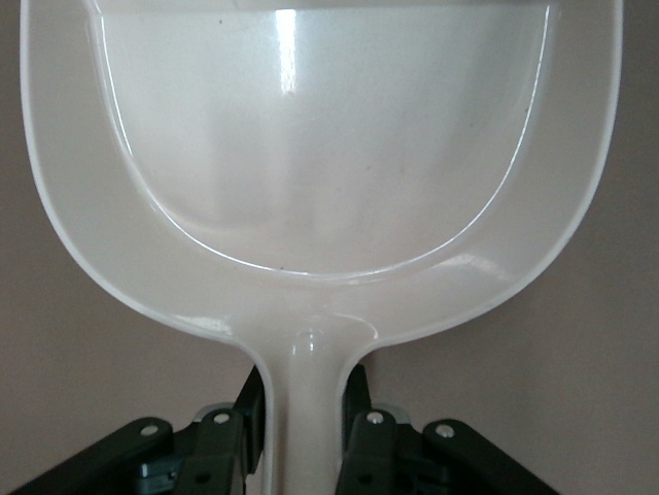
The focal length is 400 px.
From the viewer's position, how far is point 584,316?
204mm

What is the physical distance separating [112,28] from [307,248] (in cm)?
14.6

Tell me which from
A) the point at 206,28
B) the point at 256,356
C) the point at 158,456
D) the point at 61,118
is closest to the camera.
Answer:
the point at 158,456

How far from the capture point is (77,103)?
0.18m

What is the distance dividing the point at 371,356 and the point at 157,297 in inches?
4.47

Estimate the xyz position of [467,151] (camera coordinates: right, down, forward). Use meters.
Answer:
(0.067, -0.050, 0.197)

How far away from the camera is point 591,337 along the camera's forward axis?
0.675ft

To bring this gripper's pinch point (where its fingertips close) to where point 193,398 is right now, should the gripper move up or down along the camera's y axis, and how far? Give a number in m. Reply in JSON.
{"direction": "down", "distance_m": 0.020}

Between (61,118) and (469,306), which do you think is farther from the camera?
(61,118)

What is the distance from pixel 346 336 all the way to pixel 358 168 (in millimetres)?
87

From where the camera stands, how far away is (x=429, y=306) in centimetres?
16.1

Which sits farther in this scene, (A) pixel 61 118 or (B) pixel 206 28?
(B) pixel 206 28

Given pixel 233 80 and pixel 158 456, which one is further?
pixel 233 80

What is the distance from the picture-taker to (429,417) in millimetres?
217

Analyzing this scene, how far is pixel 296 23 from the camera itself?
0.642 ft

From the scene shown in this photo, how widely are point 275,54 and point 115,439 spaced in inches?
7.00

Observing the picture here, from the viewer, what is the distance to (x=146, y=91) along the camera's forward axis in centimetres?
20.1

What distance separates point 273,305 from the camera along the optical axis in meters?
0.18

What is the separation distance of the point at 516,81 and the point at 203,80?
155 mm

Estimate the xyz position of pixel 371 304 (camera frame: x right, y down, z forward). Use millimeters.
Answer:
(17, 23, 177)

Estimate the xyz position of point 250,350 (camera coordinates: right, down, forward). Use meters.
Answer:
(-0.031, 0.036, 0.148)

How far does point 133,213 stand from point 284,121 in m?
0.09

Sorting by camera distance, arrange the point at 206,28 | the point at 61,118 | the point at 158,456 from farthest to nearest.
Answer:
the point at 206,28 > the point at 61,118 > the point at 158,456

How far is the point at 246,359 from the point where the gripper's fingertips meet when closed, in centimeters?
6.5

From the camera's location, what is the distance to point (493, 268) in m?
0.16

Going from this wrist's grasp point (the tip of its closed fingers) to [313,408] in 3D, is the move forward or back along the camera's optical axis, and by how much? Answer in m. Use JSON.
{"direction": "back", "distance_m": 0.019}

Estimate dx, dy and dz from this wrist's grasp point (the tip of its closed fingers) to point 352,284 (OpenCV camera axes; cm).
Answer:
(2.0, -4.7, 3.2)
